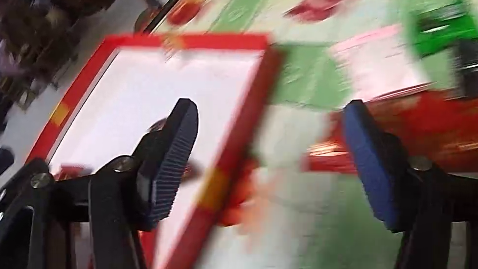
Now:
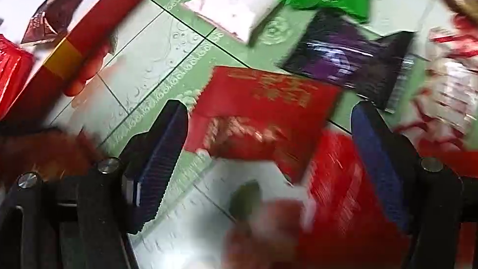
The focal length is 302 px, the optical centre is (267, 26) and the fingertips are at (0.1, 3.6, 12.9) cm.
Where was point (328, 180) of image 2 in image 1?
out of view
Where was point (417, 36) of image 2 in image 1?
out of view
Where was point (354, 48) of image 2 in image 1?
out of view
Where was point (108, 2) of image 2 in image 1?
[245, 115]
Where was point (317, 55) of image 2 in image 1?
out of view
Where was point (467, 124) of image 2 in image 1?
out of view
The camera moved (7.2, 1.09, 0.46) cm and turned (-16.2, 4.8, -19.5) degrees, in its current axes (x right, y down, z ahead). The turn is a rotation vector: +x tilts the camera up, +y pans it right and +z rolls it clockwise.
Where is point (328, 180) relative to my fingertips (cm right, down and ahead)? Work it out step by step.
Same point in image 1: out of view, so can't triangulate
Depth by eye ~ 12.3 cm
Right of the camera ~ 2.8 cm
Down from the camera ~ 7.0 cm
From the fingertips = (right, down, depth) - fingertips = (2.8, 7.0, 12.3) - (0.1, 3.6, 12.9) = (2.7, 3.4, -0.6) cm
Between the fingers? no
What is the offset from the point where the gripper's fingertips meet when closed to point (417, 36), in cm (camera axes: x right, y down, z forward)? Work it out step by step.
Same point in image 1: out of view, so can't triangulate
Depth by eye ~ 16.4 cm
Right of the camera ~ 8.9 cm
Down from the camera ~ 0.6 cm
From the fingertips = (right, down, depth) - fingertips = (8.9, 0.6, 16.4) - (0.1, 3.6, 12.9) = (8.8, -3.0, 3.5) cm
Between the fingers? no
